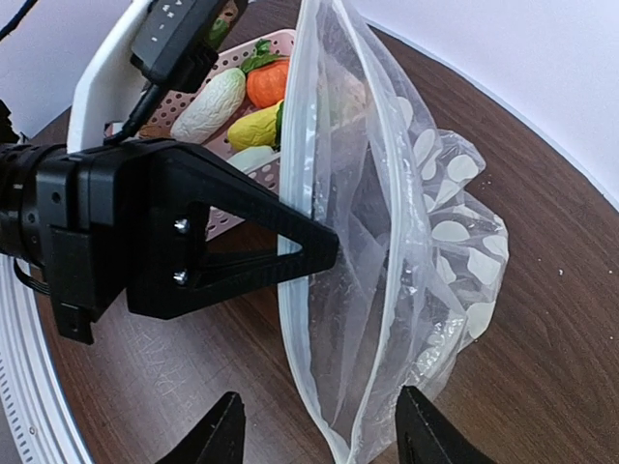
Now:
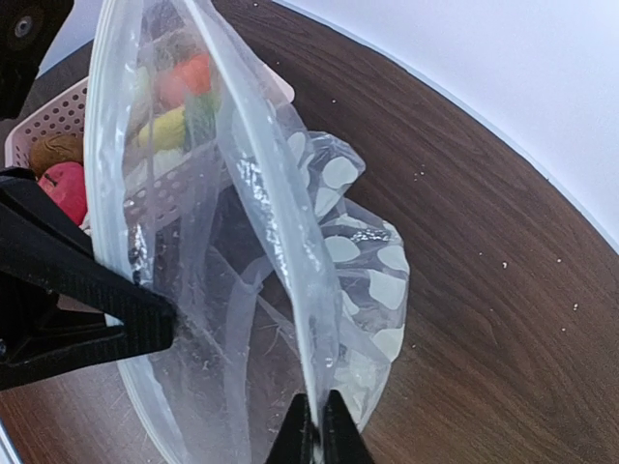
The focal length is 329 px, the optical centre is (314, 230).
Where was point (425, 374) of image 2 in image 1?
[484, 367]
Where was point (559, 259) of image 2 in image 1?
[610, 270]
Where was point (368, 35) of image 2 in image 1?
[437, 50]
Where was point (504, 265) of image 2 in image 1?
[560, 272]
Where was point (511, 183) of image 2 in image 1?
[568, 196]
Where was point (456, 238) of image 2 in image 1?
[518, 244]
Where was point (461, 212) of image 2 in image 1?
[523, 220]
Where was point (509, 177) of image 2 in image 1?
[567, 190]
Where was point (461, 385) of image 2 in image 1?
[516, 380]
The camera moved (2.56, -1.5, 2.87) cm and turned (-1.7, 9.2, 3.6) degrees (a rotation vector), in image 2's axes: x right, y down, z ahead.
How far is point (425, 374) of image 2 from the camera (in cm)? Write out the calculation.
Same point in image 1: (484, 367)
Lens distortion: too large to triangulate
Depth by eye ≈ 26.1 cm
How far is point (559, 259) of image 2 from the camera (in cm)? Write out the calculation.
Same point in image 1: (610, 270)
Lens distortion: too large to triangulate
Depth by eye ≈ 31.1 cm
